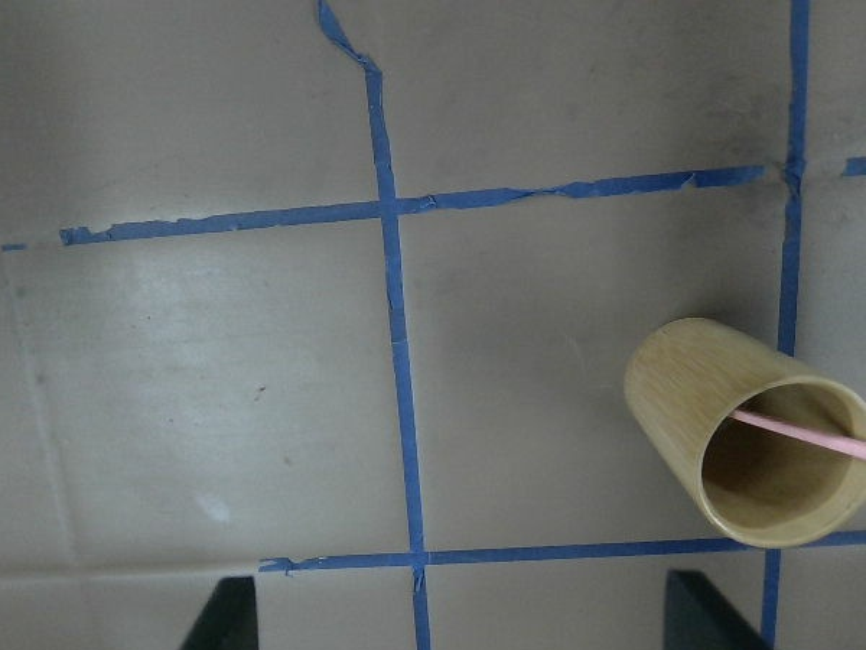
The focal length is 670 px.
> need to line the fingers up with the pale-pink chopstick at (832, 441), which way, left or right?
right
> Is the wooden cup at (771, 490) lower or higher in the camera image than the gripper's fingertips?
higher
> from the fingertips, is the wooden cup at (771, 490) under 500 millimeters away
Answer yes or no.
yes
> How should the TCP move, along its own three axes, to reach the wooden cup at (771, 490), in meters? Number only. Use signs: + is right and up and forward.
[0.176, -0.033, 0.182]
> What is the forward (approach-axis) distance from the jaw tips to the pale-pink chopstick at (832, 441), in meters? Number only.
0.145
